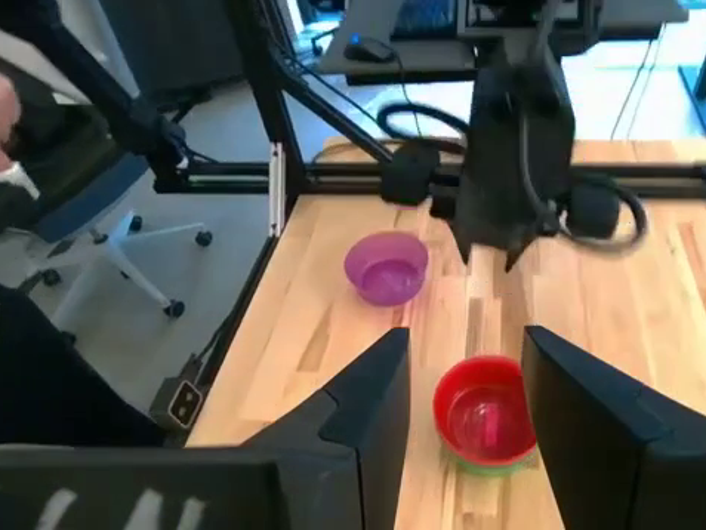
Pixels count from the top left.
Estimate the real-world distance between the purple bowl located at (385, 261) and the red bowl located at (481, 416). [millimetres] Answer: I get 299 millimetres.
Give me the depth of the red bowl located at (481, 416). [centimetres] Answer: That's 52.2 centimetres.
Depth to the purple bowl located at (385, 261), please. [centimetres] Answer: Somewhere near 73.4 centimetres.
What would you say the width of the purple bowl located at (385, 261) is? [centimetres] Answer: Somewhere near 11.7 centimetres.
